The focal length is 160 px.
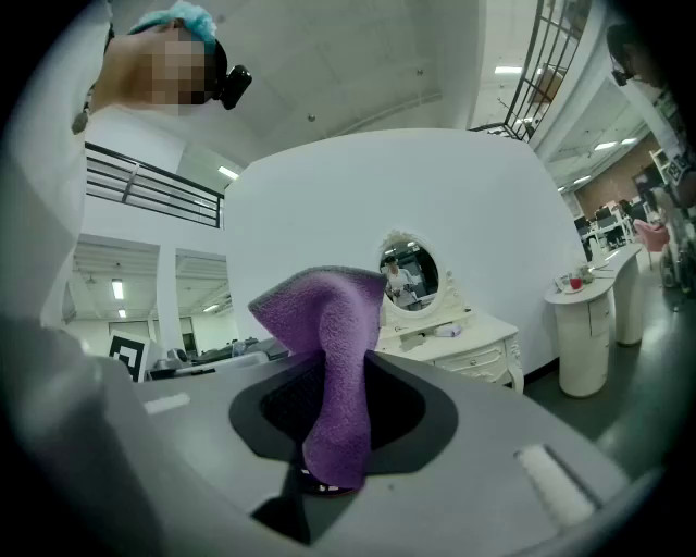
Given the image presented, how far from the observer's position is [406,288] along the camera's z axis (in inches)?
51.15

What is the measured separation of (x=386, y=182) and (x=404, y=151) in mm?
396

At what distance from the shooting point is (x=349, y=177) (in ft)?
4.952

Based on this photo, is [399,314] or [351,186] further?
[351,186]

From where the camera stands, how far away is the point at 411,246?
1.295 meters

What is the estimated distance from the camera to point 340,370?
0.093 meters

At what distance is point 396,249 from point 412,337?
713 mm

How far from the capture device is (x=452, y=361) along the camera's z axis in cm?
73.2

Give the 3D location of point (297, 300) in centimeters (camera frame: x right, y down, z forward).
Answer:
(-3.3, 1.8, 10.4)

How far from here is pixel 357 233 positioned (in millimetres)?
1429

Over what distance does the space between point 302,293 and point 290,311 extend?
0.015 meters

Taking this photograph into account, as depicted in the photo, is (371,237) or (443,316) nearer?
(443,316)

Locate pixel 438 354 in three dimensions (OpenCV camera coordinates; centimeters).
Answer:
(50.2, 44.5, 78.6)

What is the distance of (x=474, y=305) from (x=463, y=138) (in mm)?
1564

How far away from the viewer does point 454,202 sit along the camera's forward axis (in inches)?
45.06

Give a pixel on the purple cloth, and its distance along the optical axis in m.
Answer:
(332, 369), 0.094 m

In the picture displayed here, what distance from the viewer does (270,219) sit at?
6.136ft
